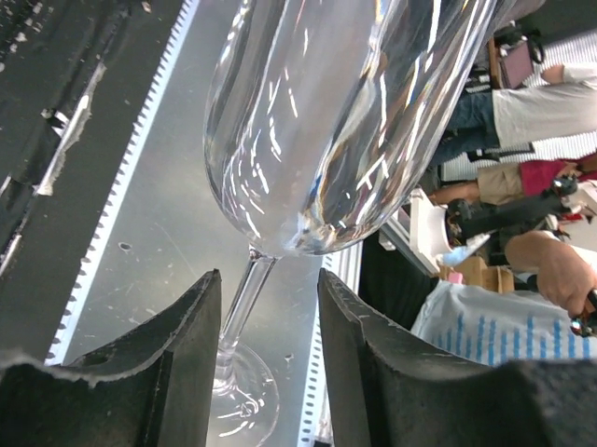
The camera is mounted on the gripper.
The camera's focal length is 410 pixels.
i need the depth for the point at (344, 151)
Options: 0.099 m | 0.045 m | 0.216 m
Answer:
0.099 m
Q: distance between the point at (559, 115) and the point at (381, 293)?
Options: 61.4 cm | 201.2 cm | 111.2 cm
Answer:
201.2 cm
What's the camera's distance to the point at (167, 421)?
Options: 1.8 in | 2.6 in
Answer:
2.6 in
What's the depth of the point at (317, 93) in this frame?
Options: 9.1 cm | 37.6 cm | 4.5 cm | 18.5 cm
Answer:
9.1 cm
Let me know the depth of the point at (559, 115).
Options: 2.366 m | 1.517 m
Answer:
2.366 m
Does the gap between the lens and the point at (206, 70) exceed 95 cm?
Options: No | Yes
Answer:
No
